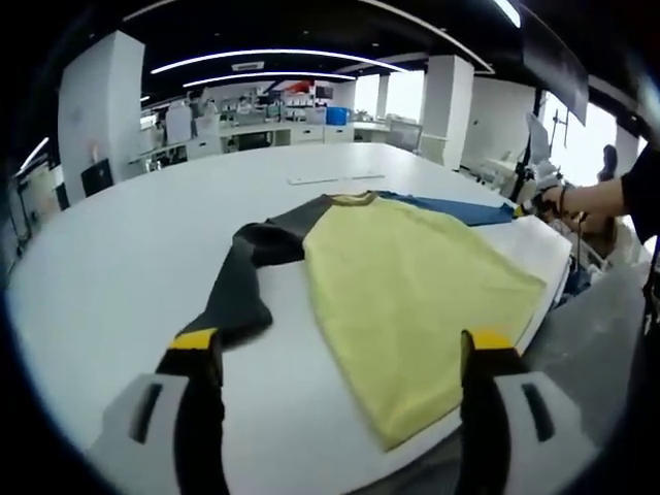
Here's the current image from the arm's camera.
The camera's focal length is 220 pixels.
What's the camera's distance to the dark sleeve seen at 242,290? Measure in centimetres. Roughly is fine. About 23 centimetres.
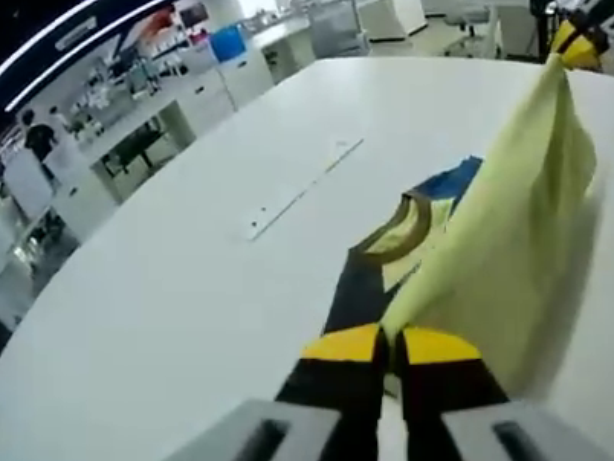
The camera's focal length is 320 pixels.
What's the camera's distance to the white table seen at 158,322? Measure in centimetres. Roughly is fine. About 47 centimetres.
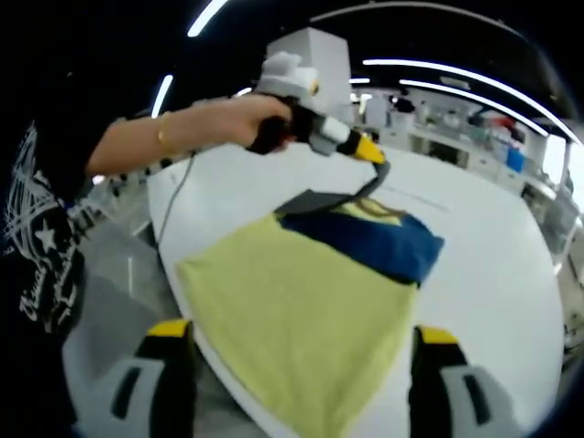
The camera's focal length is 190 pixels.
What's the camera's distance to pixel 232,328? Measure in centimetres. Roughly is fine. About 22 centimetres.
